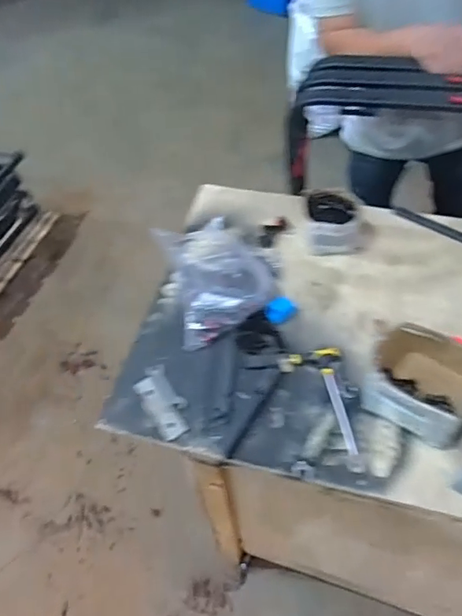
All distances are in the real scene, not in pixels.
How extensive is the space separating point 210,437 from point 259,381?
0.124 metres

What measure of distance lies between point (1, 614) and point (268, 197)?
1260 millimetres

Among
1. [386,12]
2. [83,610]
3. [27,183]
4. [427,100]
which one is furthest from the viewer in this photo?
[27,183]

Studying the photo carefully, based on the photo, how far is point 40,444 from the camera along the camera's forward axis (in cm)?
163.1

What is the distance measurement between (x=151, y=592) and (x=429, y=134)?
1388mm

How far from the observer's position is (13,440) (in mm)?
1636

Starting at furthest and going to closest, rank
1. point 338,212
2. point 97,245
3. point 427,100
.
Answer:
1. point 97,245
2. point 338,212
3. point 427,100

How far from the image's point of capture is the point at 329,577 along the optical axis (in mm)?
1267

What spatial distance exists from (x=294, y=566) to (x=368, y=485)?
0.655 metres

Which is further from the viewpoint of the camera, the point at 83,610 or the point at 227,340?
the point at 83,610

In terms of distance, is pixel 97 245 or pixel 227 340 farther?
pixel 97 245

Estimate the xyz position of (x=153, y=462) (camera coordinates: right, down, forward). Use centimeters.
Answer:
(-23.8, 47.1, 158.4)

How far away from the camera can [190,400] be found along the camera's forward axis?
33.57 inches

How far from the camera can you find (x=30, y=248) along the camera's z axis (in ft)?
6.855

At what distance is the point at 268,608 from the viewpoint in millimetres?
1300

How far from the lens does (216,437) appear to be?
80.7cm

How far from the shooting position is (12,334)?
191.4 cm

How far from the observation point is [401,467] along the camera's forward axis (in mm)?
768

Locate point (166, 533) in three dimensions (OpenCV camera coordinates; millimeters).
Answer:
(-179, 618, 1434)

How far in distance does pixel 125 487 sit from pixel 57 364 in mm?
529

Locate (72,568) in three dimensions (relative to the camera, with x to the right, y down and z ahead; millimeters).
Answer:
(-430, 701, 1400)

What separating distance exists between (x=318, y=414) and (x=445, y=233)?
0.513 meters

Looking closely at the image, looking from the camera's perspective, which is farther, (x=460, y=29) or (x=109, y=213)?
(x=109, y=213)
